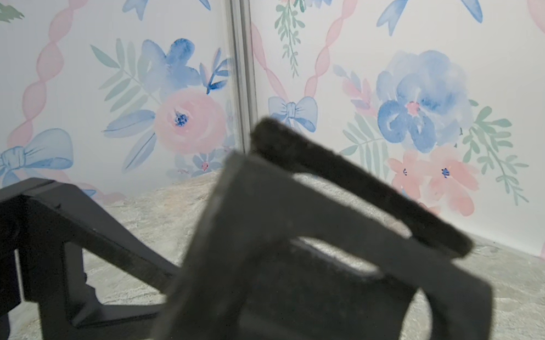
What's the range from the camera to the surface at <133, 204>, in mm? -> 609 mm.
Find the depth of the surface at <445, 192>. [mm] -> 503 mm.
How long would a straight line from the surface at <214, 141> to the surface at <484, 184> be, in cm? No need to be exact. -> 53 cm.
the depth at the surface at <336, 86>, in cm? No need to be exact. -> 62 cm.
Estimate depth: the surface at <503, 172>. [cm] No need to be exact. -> 43 cm.
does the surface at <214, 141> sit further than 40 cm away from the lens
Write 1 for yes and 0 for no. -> 1
